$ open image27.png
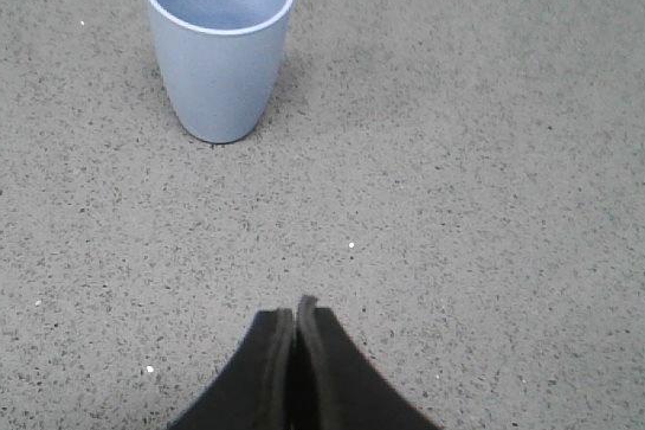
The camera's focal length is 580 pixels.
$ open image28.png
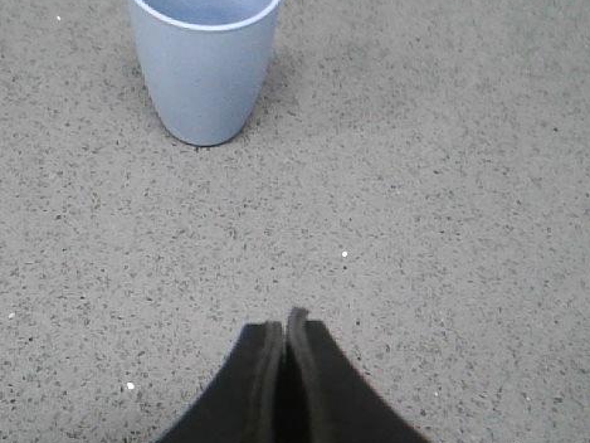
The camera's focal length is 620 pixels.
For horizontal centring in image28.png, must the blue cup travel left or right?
Right.
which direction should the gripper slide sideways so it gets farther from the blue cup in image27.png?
Right.
